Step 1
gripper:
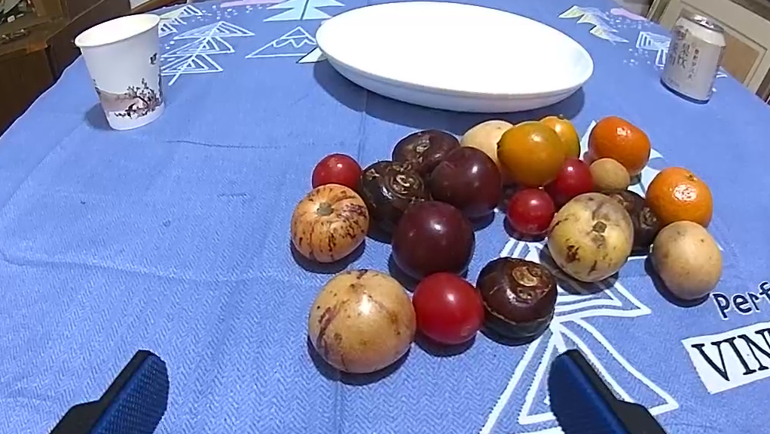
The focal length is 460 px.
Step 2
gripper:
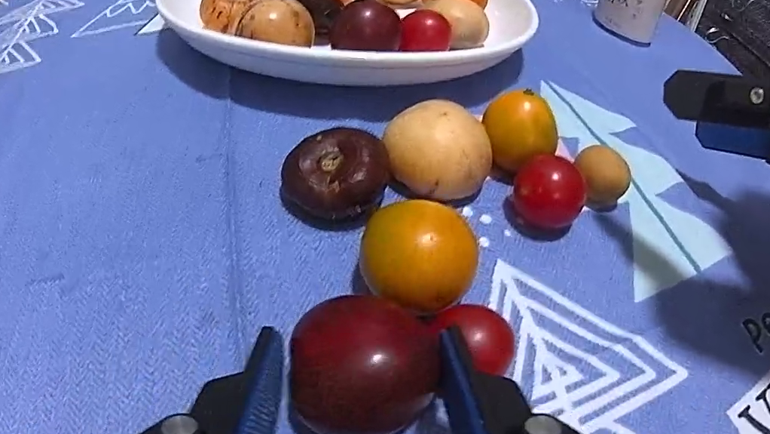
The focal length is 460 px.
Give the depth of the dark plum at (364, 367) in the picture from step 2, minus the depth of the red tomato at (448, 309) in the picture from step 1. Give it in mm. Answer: -82 mm
